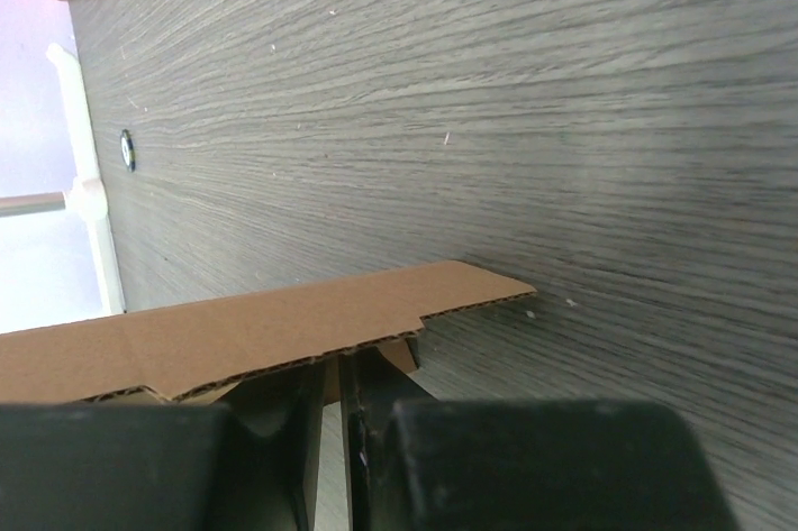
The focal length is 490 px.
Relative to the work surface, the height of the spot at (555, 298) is 0.0 in.
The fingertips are 1.1 in off the work surface.
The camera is 3.9 in above the work surface.
